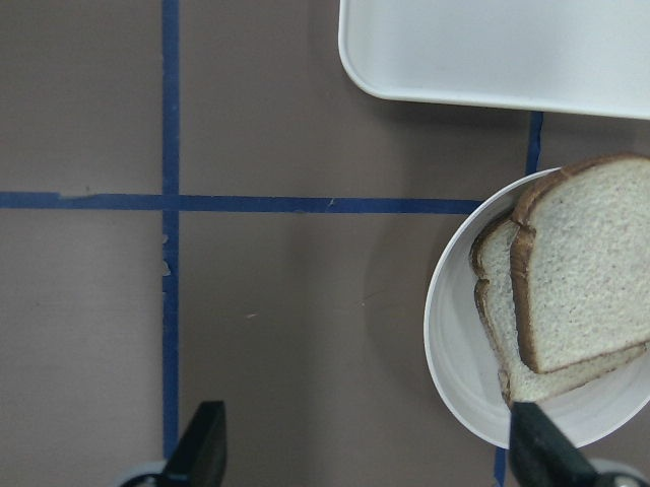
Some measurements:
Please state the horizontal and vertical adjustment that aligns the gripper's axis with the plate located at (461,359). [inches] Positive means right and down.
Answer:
2.9, 1.2
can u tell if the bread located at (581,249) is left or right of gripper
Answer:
right
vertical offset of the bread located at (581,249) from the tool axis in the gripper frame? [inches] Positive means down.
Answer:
-1.7
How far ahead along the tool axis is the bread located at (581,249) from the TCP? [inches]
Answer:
4.3
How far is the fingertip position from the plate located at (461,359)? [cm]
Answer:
15.9
